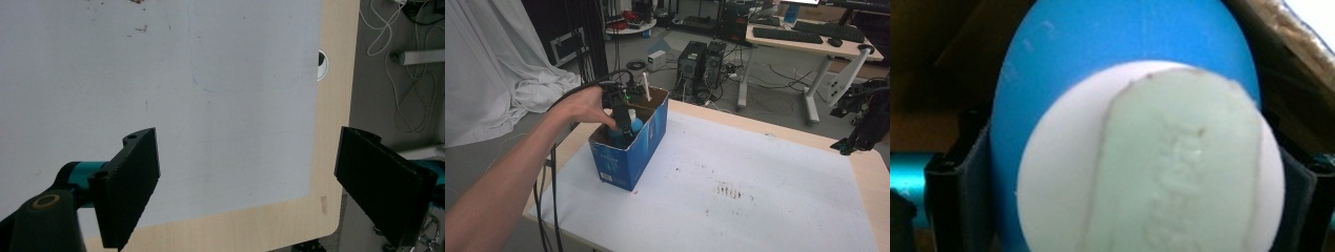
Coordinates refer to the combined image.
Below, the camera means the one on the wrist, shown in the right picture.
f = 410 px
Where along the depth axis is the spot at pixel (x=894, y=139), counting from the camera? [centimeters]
13.0 cm

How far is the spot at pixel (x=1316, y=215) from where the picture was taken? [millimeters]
79 mm

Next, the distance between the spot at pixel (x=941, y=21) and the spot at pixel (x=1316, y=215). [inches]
6.6 in

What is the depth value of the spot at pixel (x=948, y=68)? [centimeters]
22.7 cm

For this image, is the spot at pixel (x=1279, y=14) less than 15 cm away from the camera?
yes

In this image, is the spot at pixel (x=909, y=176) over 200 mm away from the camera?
no

